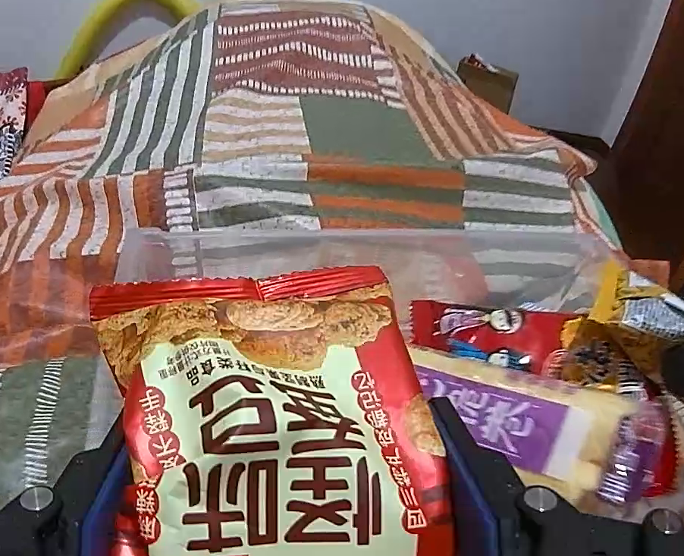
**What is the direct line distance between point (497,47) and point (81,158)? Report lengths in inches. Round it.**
66 in or so.

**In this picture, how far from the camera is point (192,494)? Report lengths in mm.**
Depth: 78 mm.

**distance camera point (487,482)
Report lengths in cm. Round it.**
I'd estimate 8 cm.

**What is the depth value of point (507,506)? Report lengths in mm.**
About 75 mm from the camera.

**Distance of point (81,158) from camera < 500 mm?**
Yes.

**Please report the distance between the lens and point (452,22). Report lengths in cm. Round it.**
It's about 146 cm away.

